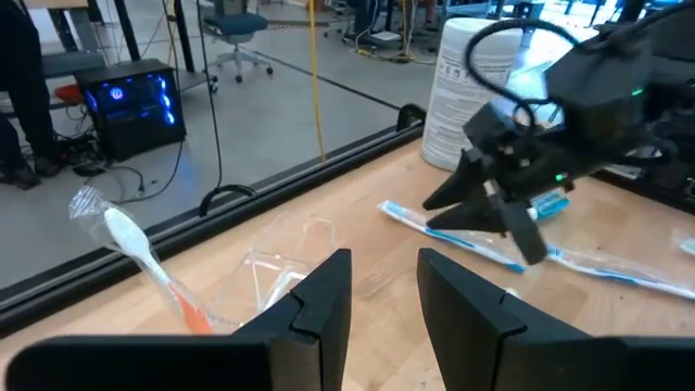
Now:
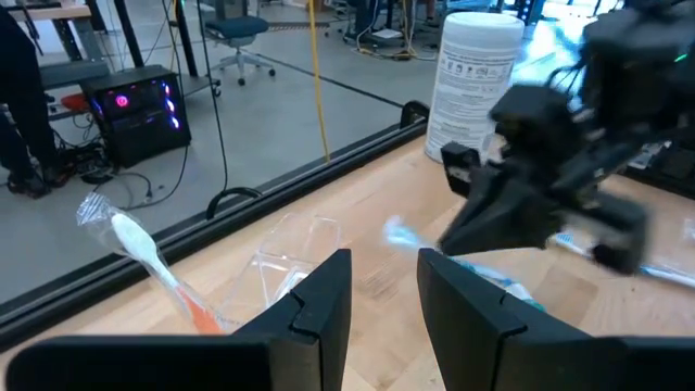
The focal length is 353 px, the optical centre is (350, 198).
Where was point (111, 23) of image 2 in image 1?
[108, 15]
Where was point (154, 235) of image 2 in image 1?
[146, 230]
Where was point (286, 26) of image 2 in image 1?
[285, 25]
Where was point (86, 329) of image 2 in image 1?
[76, 323]
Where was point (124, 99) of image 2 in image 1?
[119, 92]
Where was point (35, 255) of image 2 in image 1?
[22, 247]
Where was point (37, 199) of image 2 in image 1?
[27, 190]
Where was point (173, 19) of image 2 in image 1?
[171, 13]
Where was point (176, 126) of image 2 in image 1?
[171, 121]
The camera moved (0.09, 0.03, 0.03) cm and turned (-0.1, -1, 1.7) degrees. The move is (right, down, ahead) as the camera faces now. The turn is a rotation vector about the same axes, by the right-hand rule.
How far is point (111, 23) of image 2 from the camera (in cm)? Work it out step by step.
In image 1: (108, 15)
Lens distortion: small
Without the rotation = (108, 15) rotated by (0.1, 1, -1.7) degrees = (111, 23)
Disparity in x = 111 - 111 = 0 px, too small to triangulate
Estimated depth ≈ 332.7 cm
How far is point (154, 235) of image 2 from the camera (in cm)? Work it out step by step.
In image 1: (146, 230)
Lens distortion: small
Without the rotation = (146, 230) rotated by (0.1, 1, -1.7) degrees = (155, 235)
Disparity in x = 155 - 154 = 1 px, too small to triangulate
Estimated depth ≈ 164.0 cm
